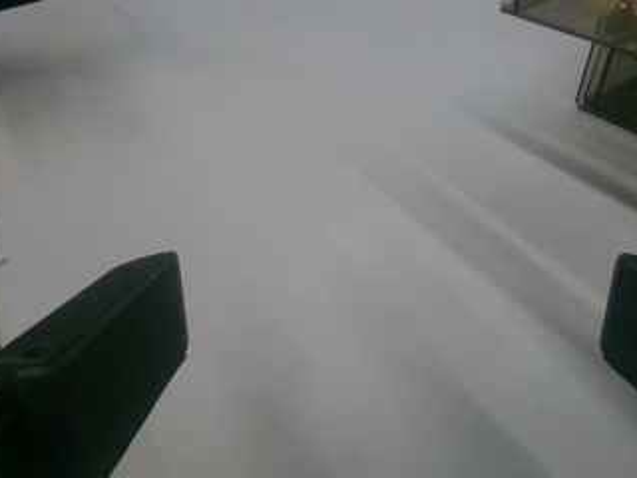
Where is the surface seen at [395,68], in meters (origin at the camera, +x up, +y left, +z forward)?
(0.109, -0.050, 0.275)

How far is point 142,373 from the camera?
0.254 feet

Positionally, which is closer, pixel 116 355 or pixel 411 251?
pixel 116 355

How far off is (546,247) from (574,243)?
0.036ft

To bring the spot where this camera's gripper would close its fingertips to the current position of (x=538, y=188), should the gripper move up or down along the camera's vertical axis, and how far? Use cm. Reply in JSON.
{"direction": "up", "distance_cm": 2.8}

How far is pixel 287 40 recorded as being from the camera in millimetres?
327

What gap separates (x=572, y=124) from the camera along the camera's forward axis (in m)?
0.21

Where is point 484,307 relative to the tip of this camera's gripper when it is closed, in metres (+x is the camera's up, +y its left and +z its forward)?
(-0.017, -0.041, 0.032)

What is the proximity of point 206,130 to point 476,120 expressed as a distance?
149 mm

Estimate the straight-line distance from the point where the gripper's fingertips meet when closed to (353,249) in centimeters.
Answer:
5.8

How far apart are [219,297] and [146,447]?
0.176ft

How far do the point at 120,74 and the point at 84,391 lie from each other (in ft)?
1.02

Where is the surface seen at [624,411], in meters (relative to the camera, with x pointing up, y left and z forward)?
(-0.048, -0.085, 0.114)

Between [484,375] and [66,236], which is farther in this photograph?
[66,236]

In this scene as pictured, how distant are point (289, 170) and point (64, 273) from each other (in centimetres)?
10.6

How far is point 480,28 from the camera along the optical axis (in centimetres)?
30.4

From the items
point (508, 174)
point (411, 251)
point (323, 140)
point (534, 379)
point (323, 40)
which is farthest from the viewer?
point (323, 40)

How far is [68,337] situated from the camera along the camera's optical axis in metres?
0.06

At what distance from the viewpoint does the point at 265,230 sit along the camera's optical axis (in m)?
0.18

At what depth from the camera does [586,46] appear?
0.867 feet

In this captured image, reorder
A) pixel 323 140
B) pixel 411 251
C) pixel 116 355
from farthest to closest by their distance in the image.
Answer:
1. pixel 323 140
2. pixel 411 251
3. pixel 116 355

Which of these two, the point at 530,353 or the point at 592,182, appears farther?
the point at 592,182

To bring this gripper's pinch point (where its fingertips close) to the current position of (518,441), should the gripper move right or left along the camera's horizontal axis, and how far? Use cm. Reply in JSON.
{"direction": "right", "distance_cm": 3.9}

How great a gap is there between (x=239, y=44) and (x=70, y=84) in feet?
0.40

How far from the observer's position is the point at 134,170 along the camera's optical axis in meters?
0.23

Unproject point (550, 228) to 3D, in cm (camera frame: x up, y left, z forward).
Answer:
(0.4, -9.1, 16.4)

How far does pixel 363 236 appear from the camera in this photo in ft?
0.57
